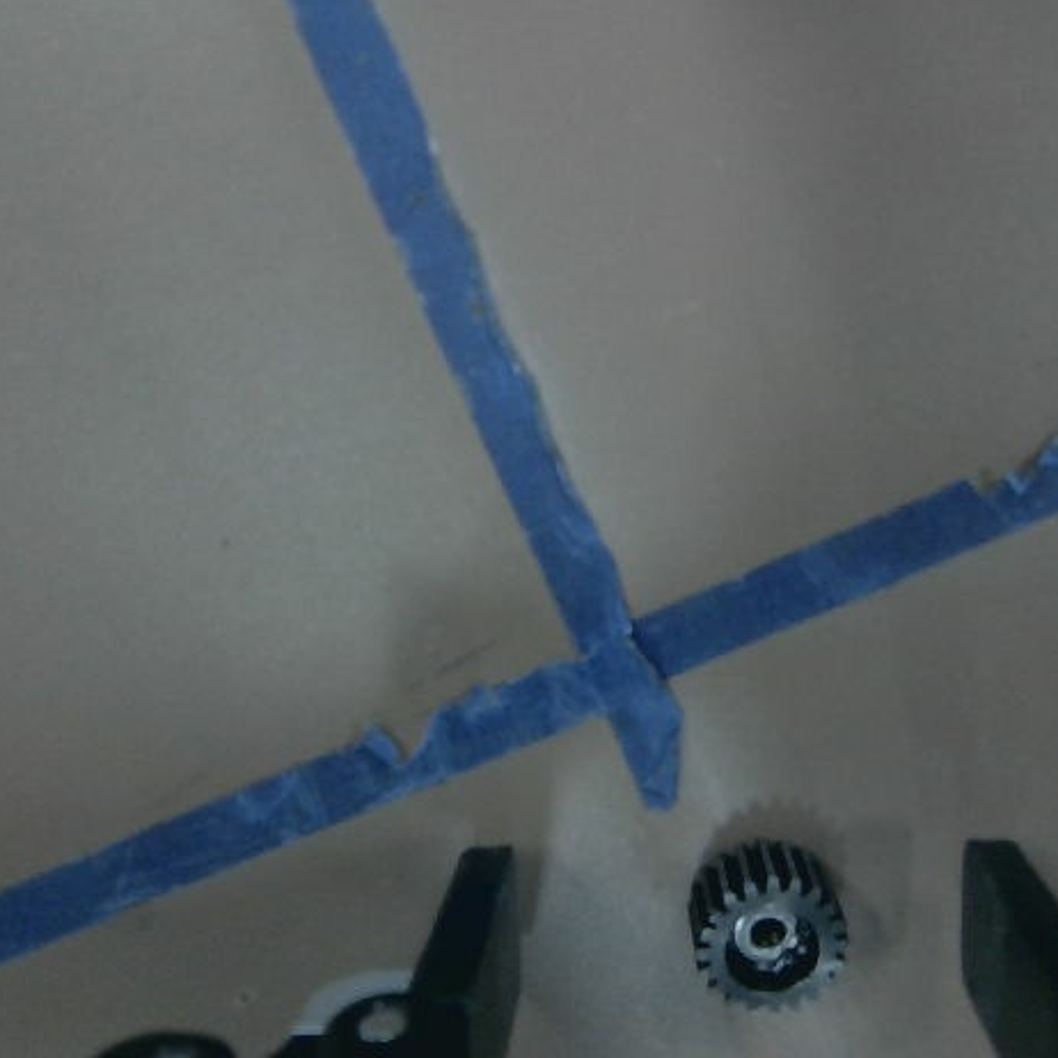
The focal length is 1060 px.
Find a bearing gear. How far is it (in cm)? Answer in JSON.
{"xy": [768, 921], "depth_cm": 15.3}
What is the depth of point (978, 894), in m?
0.147
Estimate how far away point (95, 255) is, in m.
0.135
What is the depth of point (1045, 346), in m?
0.146
